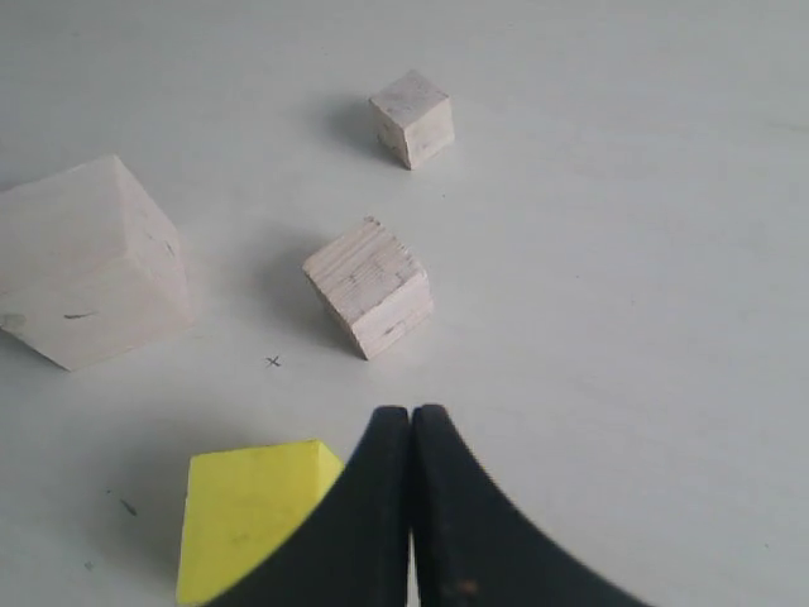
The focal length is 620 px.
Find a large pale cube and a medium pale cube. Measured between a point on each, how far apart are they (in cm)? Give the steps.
Large pale cube: pixel (86, 261), depth ≈ 32.6 cm
Medium pale cube: pixel (369, 286), depth ≈ 32.4 cm
Difference in the image plane ≈ 14.7 cm
Depth difference = 32.6 - 32.4 = 0.2 cm
Straight-line distance = sqrt(difference in the image plane^2 + depth difference^2) = sqrt(14.7^2 + 0.2^2) = 14.7 cm
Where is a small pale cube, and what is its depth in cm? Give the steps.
Location: (412, 116)
Edge pixels: (391, 85), (438, 151)
Apparent size = sqrt((438 - 391)^2 + (151 - 85)^2) = 81 px
True size ≈ 5.3 cm
Depth = focal length * true size / apparent size = 620 * 5.3 / 81 = 40.6 cm
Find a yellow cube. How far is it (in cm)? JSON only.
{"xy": [248, 516], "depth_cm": 26.5}
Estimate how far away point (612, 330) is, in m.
0.343
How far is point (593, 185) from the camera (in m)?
0.394
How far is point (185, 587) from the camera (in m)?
0.255
